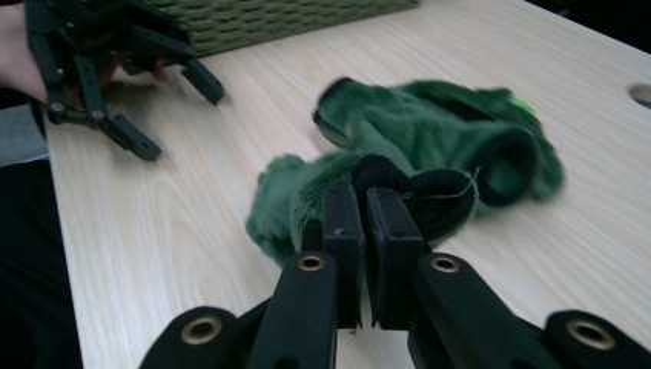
Operator: How far is the garment near (430, 129) from me, looking through this camera?
Options: 0.35 meters | 0.23 meters
Robot: 0.23 meters
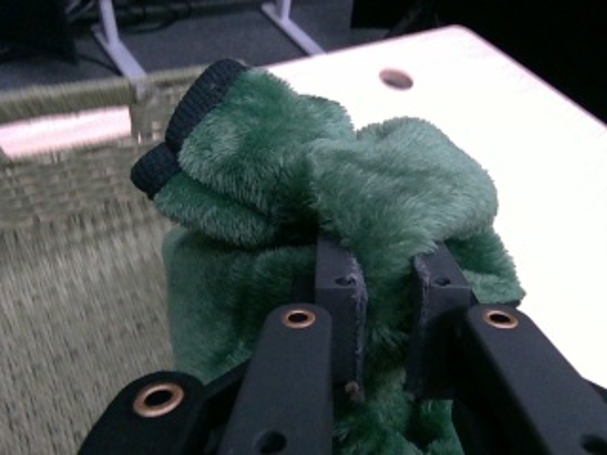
Operator: How far is the green fleece garment near (334, 200) from me, looking through this camera?
Options: 0.10 meters | 0.21 meters
Robot: 0.10 meters
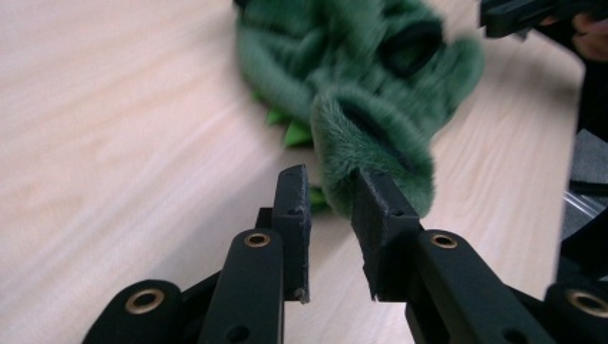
Operator: How far is the spot at pixel (274, 265) from me, looking through this camera?
Options: 0.12 meters | 0.23 meters | 0.06 meters
Robot: 0.06 meters
